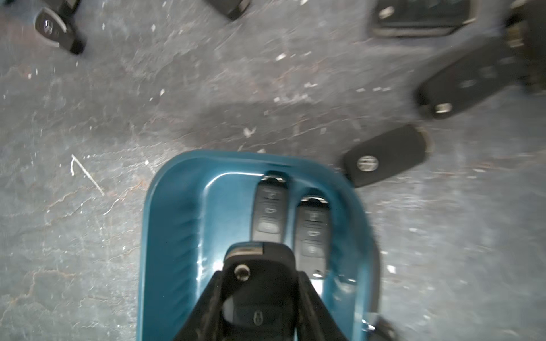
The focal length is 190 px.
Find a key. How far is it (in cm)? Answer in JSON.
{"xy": [270, 212], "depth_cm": 17.5}
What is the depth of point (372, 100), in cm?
17.1
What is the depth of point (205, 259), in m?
0.210
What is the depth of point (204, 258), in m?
0.210
